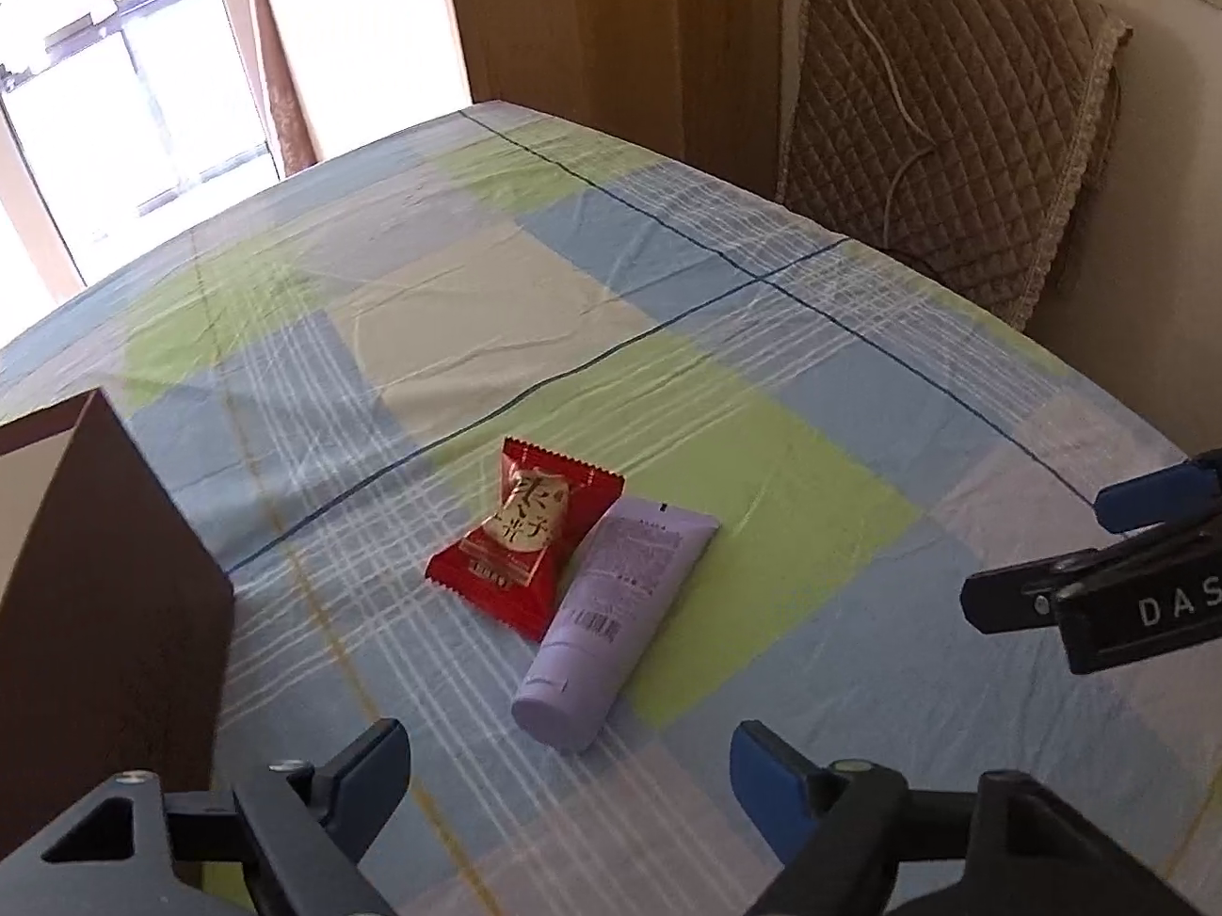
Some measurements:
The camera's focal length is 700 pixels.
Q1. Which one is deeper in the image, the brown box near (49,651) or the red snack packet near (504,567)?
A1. red snack packet

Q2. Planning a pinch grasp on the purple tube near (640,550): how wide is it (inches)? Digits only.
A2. 1.3

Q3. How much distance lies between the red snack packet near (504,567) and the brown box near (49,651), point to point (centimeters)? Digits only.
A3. 16.0

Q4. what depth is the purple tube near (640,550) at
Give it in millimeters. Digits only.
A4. 259

